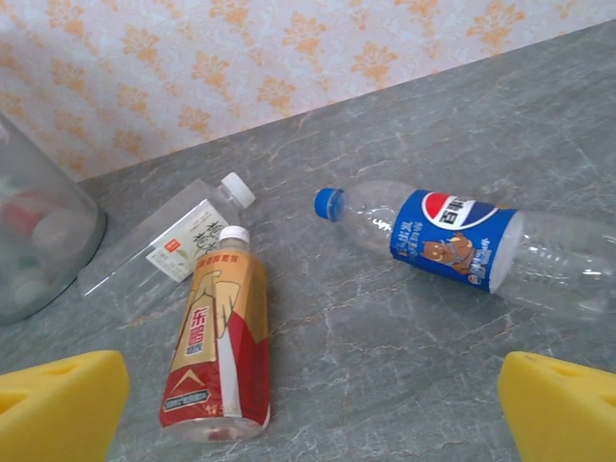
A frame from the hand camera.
Which way is the blue-labelled bottle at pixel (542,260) from the gripper, left or right?
The blue-labelled bottle? right.

Going 30 centimetres along the direction the fingers point: short of the blue-labelled bottle still? Answer yes or no.
No.

